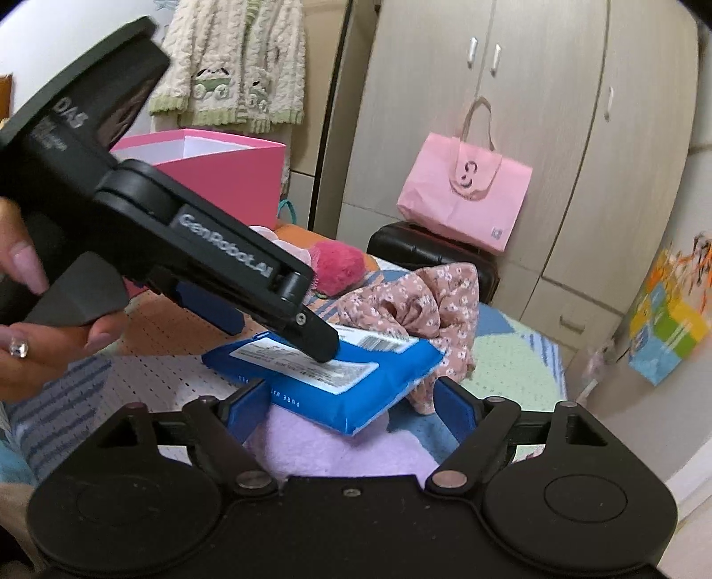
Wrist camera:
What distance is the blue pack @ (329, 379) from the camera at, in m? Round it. 0.14
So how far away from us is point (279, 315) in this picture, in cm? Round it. 12
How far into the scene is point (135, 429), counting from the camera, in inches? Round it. 3
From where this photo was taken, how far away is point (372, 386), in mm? 132
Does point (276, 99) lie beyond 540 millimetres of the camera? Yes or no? Yes
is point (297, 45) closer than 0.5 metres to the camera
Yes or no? No
